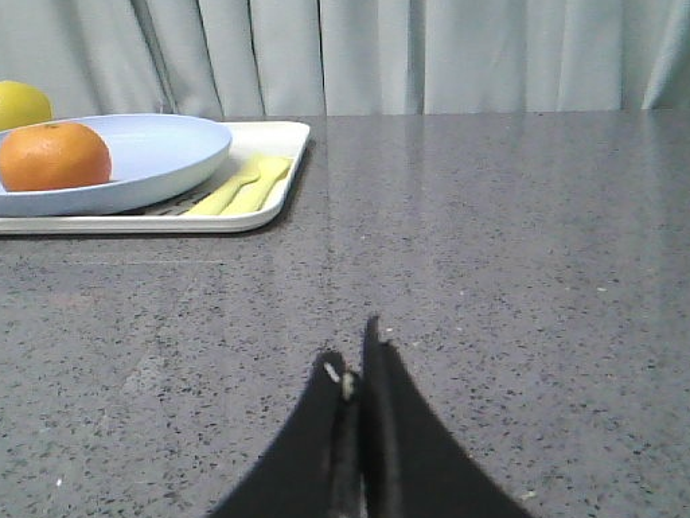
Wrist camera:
**what's the real distance the spot at pixel (552,470) to the spot at pixel (246,311)
(in mm)**
About 169 mm apart.

**By how much does the camera's distance to the spot at pixel (246,311) exceed its distance to the spot at pixel (242,369) in mm?**
I'd say 48 mm.

**What distance is the spot at pixel (552,470) from the camera at in mm?**
That's 238 mm.

**From this vantage point, how far off is the spot at pixel (285,113) in mm?**
It's about 766 mm away.

